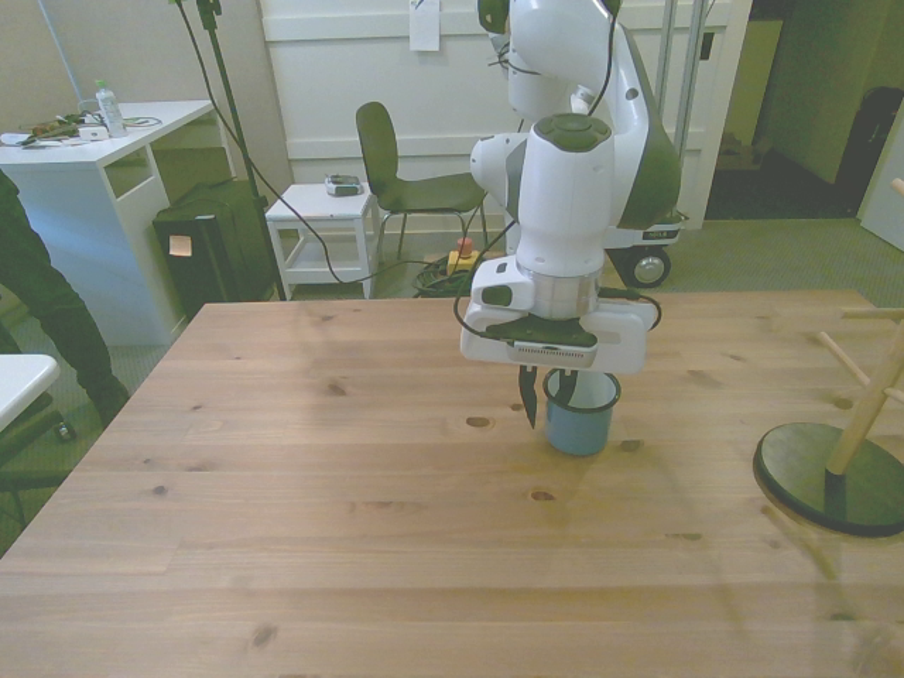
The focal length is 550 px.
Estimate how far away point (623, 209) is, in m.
0.568
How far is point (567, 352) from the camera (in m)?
0.594
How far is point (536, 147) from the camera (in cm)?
48.3
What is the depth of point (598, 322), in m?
0.568
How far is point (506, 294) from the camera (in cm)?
55.3
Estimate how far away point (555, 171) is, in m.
0.474
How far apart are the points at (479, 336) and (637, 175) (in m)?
0.229
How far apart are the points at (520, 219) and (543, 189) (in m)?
0.046
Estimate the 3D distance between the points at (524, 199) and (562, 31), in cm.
25.7
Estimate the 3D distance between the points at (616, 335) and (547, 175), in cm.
19.0
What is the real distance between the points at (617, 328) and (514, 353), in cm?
11.2
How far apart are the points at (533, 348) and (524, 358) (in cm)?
1.6
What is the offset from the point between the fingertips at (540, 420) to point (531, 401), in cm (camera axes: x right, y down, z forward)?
-1.4, -2.6, -2.7
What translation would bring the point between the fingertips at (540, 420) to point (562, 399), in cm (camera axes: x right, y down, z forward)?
2.0, -3.0, -3.8
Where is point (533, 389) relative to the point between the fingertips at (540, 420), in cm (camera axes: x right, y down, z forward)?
-1.4, -4.1, -3.7
